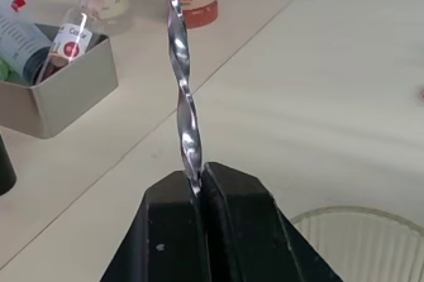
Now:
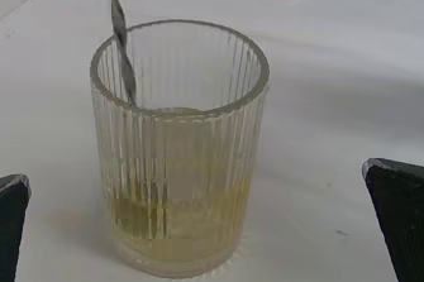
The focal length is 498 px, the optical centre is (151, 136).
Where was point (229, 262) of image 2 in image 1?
out of view
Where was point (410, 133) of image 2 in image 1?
out of view
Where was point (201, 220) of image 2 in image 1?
out of view
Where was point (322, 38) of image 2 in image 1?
out of view
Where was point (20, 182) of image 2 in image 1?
on the gripper
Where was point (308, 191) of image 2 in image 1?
out of view
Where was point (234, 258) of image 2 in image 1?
out of view
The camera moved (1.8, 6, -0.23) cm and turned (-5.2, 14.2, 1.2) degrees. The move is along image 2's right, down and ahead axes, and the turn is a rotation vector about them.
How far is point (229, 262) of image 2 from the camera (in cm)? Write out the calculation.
In image 1: out of view, so can't triangulate
Depth by eye: about 23.2 cm
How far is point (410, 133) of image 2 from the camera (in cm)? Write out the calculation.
In image 1: out of view, so can't triangulate
Depth by eye: about 29.5 cm
